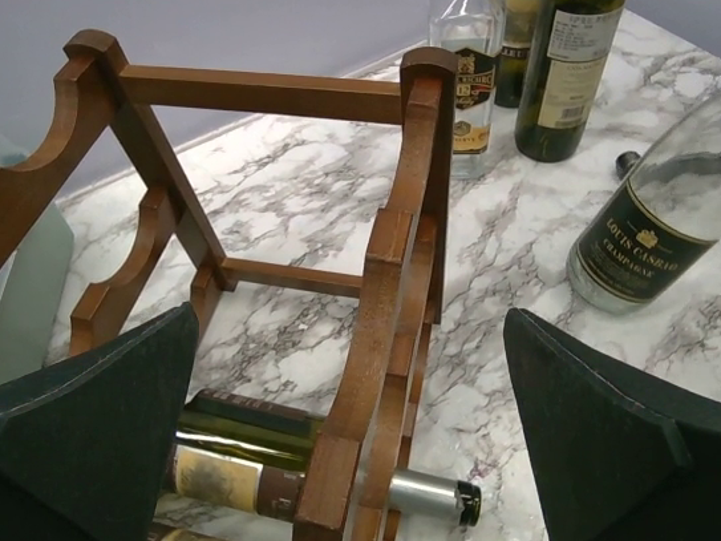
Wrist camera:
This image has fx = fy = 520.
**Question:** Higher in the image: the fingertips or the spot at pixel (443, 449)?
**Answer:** the fingertips

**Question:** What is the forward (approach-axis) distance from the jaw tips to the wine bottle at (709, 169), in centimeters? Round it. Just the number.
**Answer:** 18

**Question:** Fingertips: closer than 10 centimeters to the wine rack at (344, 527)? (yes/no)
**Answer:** yes

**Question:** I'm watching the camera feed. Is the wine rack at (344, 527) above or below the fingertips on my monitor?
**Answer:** below

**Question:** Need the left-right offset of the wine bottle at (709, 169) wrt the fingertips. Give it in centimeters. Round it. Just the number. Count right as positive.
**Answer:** 23

